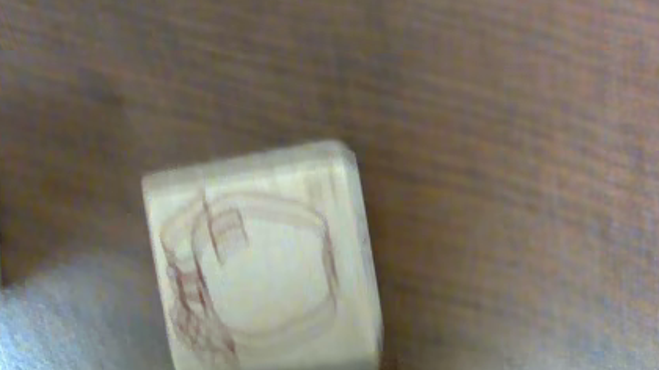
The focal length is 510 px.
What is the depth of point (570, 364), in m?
0.093
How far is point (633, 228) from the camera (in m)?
0.089
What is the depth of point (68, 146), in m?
0.108
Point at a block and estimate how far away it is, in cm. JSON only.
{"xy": [259, 232], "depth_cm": 7.0}
